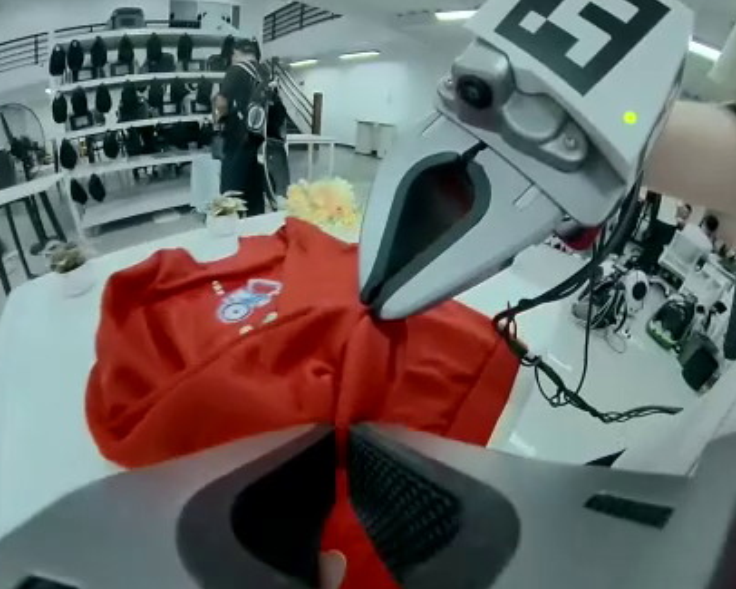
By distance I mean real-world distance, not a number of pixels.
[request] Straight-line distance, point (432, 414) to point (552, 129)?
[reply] 0.231m.
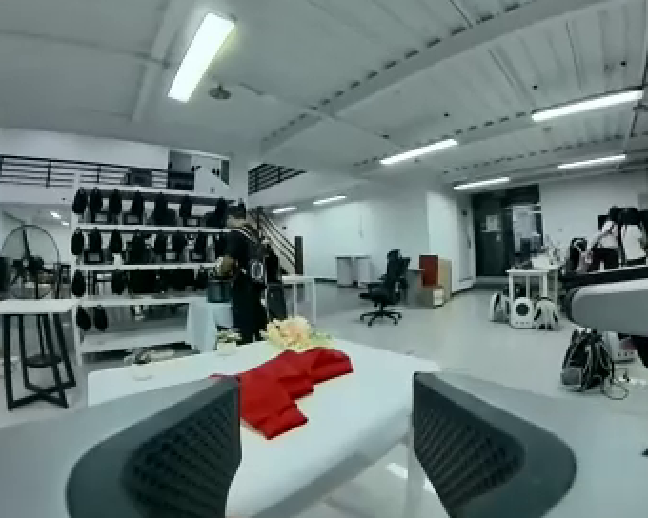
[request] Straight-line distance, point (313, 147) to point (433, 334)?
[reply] 3.368m.
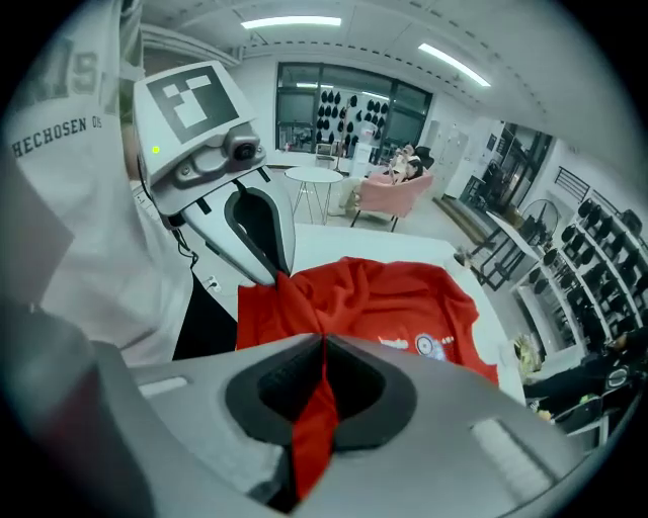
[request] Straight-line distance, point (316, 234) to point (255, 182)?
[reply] 0.289m.
